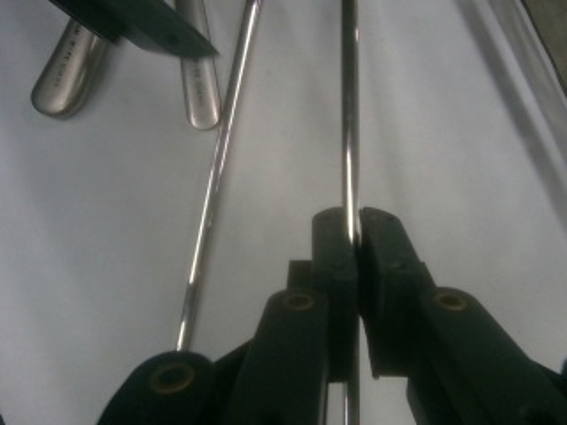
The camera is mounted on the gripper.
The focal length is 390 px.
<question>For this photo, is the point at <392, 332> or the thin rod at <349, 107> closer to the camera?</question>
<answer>The point at <392, 332></answer>
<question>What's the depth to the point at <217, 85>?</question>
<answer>15.3 centimeters</answer>
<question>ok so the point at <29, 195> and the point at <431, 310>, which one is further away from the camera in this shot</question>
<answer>The point at <29, 195></answer>
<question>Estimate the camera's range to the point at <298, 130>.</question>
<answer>15.1 centimeters</answer>
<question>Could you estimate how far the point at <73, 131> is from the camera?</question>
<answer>15.5 centimeters</answer>
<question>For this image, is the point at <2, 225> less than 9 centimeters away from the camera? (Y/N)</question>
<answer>N</answer>
